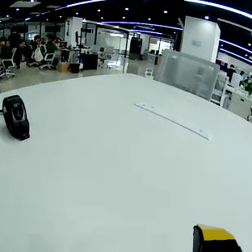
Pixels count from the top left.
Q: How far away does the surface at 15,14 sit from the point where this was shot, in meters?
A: 4.481 m
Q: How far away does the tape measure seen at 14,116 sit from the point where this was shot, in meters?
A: 0.325 m
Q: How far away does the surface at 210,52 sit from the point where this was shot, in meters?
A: 4.222 m
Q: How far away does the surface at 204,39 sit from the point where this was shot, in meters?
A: 4.179 m
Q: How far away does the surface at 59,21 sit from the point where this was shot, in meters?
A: 5.474 m
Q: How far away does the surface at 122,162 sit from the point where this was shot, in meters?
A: 0.332 m
